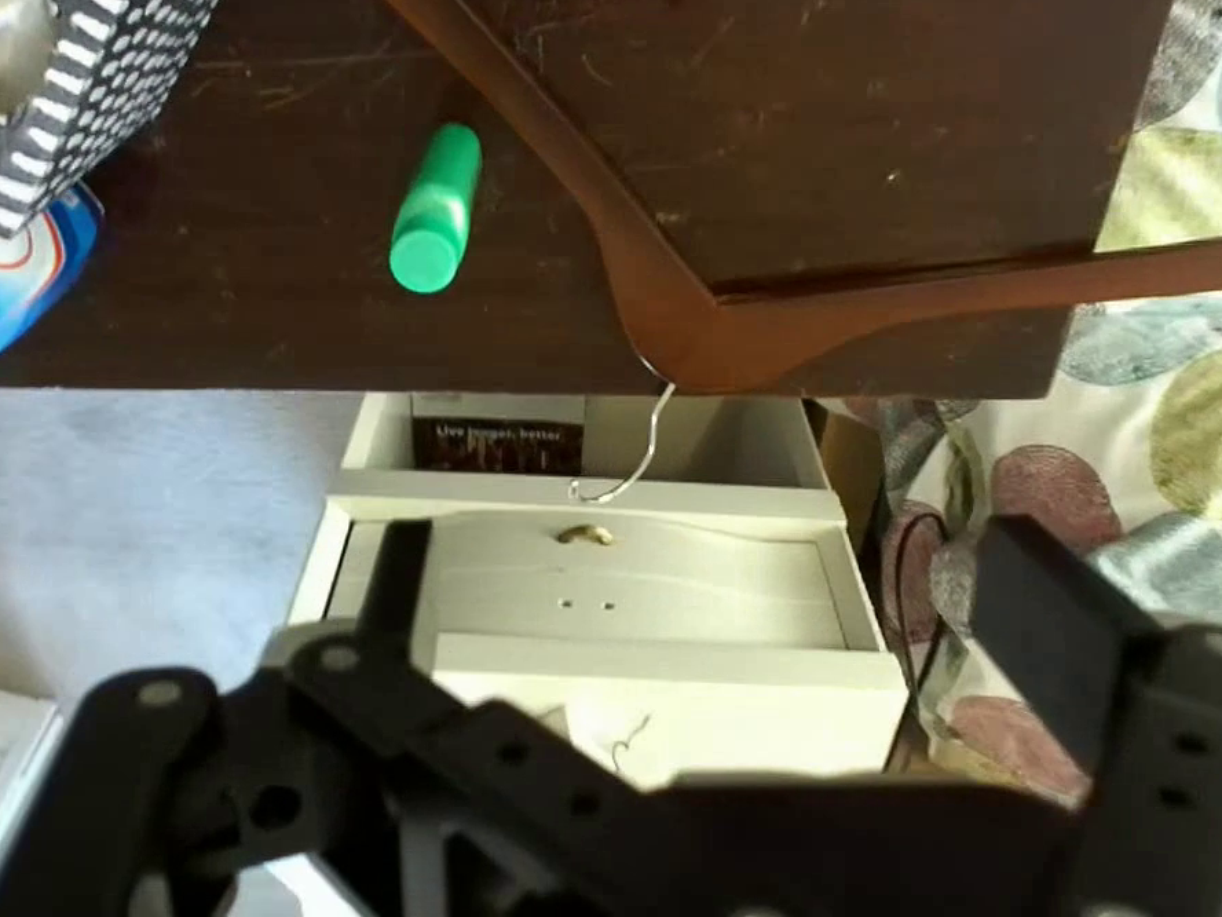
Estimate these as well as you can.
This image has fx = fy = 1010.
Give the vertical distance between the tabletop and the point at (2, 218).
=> 5.2 inches
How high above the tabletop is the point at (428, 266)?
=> 4.0 inches
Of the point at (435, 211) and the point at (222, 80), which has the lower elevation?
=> The point at (222, 80)
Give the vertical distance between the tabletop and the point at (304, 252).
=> 0.0 inches
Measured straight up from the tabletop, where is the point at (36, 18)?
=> 5.1 inches
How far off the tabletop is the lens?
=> 15.9 inches
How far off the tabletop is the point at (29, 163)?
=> 5.2 inches
